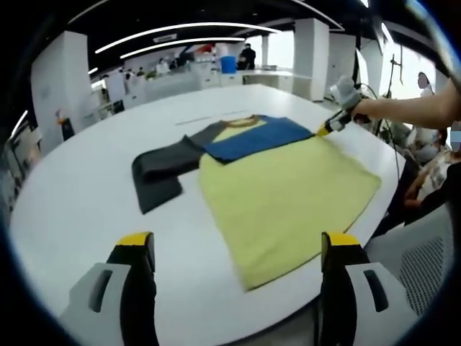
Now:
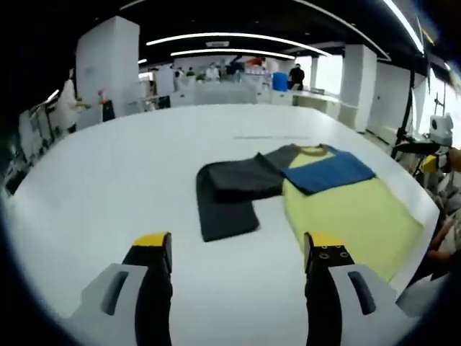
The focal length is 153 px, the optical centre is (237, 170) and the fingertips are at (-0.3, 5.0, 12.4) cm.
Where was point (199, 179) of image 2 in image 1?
[135, 168]
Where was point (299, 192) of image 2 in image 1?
[216, 162]
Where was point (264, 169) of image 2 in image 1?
[188, 148]
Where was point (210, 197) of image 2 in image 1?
[143, 180]
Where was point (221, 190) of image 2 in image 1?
[146, 173]
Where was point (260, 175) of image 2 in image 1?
[182, 154]
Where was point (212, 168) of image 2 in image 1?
[143, 157]
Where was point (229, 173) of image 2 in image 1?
[154, 158]
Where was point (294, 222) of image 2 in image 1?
[205, 189]
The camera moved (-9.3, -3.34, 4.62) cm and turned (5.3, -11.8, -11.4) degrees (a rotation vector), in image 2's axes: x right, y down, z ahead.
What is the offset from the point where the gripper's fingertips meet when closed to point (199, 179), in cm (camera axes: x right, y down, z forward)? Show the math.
Same point in image 1: (135, 168)
Lens distortion: too large to triangulate
Depth ≈ 31.2 cm
Right of the camera = (x - centre x) · depth / focal length = (199 - 237) · 31.2 / 153 = -7.7 cm
Down from the camera = (y - centre y) · depth / focal length = (179 - 170) · 31.2 / 153 = 1.8 cm
Offset = (right, down, depth) - fingertips = (-7.7, 1.8, 31.2) - (-0.3, 5.0, 12.4) = (-7.4, -3.2, 18.8) cm
Between the fingers? no
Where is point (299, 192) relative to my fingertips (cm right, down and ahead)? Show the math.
Same point in image 1: (216, 162)
Lens distortion: small
With the camera's turn undone = (216, 162) rotated by (-5.3, 11.8, 11.4) degrees = (248, 175)
Shift in x = 248 - 299 = -51 px
Pixels from centre = 248 - 237 = 11 px
Depth = (focal length · move right - pixels from centre · move ahead) / shift = (153 · (-9.3) - 11 · 4.62) / (-51) = (-1422.9 - 50.82) / (-51) = -1473.72 / (-51) = 28.9 cm
Right of the camera ≈ 12.5 cm
Down from the camera ≈ 4.4 cm
Offset = (right, down, depth) - fingertips = (12.5, 4.4, 28.9) - (-0.3, 5.0, 12.4) = (12.8, -0.6, 16.5) cm
Between the fingers? no
